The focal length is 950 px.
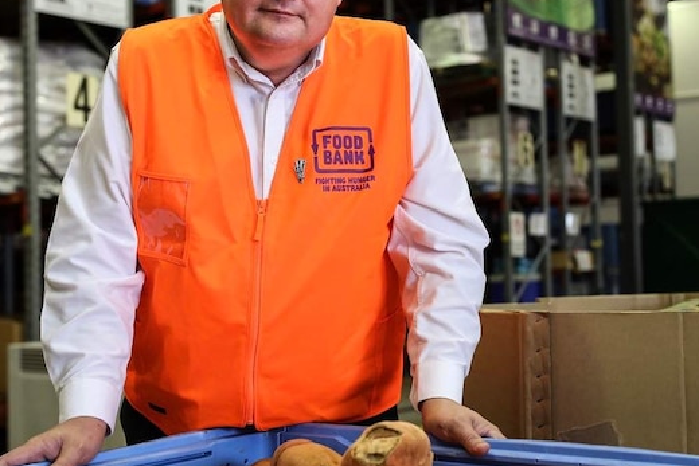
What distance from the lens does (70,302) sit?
5.74 ft

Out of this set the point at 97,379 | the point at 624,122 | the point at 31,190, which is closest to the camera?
the point at 97,379

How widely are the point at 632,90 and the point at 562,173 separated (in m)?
1.55

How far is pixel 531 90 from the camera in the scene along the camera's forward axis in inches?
266

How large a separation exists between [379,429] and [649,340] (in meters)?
1.01

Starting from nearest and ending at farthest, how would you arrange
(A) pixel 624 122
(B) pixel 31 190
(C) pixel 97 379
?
(C) pixel 97 379 < (B) pixel 31 190 < (A) pixel 624 122

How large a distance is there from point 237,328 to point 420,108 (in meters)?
0.59

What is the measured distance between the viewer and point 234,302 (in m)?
1.73

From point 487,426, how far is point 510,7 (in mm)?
5387

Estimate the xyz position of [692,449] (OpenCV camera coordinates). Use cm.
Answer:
(75, 47, 204)

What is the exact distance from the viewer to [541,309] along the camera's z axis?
2303 millimetres

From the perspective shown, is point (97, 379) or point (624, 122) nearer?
point (97, 379)

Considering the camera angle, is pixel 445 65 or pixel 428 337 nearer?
pixel 428 337

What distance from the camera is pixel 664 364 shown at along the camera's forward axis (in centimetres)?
205

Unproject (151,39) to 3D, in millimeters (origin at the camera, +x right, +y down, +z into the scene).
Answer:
(-388, -379, 1874)

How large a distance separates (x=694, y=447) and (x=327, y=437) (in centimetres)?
89

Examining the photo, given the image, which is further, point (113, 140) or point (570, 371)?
point (570, 371)

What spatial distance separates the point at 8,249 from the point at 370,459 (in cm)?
587

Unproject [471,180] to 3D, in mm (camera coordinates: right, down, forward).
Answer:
(863, -371, 6702)

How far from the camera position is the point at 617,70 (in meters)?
6.13

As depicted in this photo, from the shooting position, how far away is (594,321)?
2151 mm

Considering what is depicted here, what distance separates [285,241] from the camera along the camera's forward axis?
1.75 m

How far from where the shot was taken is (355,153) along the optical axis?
1.83m
